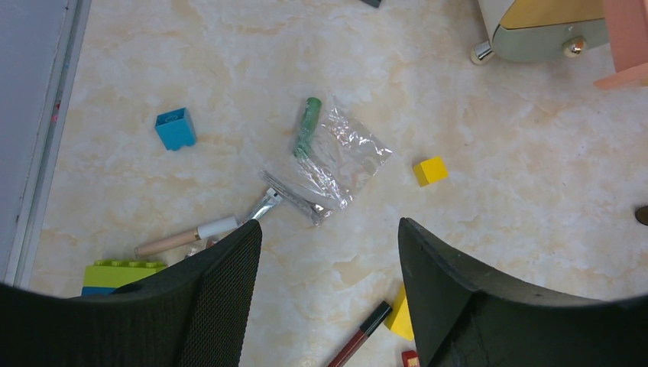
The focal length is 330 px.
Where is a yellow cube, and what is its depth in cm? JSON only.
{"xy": [430, 171], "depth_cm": 35.9}
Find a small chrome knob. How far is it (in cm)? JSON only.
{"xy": [575, 46], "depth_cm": 35.8}
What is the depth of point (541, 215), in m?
0.387
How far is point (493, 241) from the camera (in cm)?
37.7
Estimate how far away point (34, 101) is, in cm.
39.3
